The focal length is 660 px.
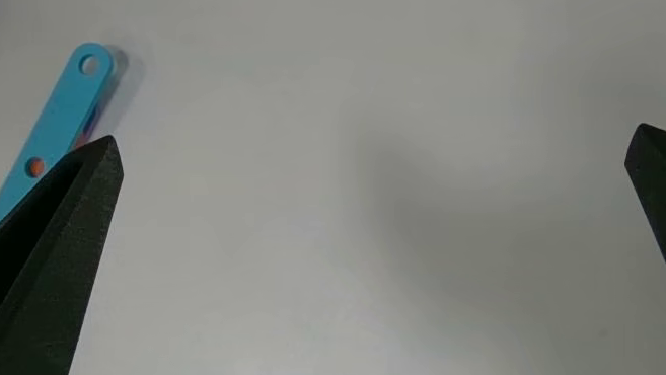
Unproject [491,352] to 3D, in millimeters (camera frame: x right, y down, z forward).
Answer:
(59, 61, 247)

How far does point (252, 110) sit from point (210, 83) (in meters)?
0.02

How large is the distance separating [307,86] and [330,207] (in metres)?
0.05

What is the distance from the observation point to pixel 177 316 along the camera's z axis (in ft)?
0.89

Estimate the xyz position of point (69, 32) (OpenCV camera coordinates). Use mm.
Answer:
(-121, -71, 300)

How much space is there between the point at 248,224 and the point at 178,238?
3.1 centimetres

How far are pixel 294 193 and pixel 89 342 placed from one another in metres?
0.11

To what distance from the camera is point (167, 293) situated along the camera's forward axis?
27.2cm

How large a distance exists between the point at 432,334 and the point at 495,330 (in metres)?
0.02

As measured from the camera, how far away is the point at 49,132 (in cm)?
28.1

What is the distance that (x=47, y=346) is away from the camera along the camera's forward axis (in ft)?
0.30

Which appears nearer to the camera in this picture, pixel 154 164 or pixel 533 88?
pixel 533 88

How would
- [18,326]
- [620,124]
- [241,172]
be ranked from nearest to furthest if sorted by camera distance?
[18,326] → [620,124] → [241,172]

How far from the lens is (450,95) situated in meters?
0.27

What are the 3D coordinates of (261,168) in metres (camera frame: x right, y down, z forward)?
(-0.030, -0.008, 0.274)

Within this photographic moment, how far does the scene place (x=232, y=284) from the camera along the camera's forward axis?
26.8cm

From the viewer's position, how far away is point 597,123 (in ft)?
0.83

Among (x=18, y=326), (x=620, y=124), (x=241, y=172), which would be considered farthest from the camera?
(x=241, y=172)

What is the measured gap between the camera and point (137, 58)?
0.29 metres

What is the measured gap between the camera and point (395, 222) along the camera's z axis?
261 millimetres

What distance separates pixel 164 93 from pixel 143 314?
9.5cm

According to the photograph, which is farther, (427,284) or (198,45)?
(198,45)

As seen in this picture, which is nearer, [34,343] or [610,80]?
[34,343]
